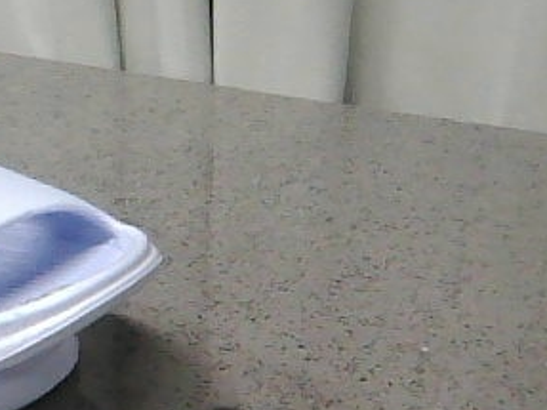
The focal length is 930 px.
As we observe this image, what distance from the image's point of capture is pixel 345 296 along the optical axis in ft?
1.42

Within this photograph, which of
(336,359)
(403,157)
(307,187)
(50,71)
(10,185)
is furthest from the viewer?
(50,71)

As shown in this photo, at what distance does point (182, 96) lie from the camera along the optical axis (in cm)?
64.8

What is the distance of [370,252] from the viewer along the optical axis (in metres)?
0.47

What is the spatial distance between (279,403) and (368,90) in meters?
0.32

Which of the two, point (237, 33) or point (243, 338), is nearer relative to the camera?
point (243, 338)

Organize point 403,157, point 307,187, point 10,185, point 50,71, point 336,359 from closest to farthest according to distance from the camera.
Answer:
point 10,185
point 336,359
point 307,187
point 403,157
point 50,71

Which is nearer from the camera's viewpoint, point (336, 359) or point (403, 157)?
point (336, 359)

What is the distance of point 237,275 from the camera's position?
445 mm

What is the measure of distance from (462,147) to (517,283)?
0.498 ft

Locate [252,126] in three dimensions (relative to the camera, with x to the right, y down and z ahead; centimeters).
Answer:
(-1.4, -5.0, 60.3)

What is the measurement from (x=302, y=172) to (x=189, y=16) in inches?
6.57

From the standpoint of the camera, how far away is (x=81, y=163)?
1.799 ft

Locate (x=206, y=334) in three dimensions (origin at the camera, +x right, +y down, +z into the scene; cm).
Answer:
(-2.9, 5.6, 40.2)

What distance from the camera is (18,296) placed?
0.30 metres

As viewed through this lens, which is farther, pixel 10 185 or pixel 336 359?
pixel 336 359

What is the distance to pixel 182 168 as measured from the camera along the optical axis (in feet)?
1.79

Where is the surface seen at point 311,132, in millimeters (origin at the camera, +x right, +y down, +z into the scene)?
(24, -46, 596)

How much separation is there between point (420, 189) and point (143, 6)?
0.26 m

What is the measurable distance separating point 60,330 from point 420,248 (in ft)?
0.75

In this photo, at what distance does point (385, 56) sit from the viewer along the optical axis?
630 mm

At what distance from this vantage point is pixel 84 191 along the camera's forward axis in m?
0.52

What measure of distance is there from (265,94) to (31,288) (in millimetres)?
370
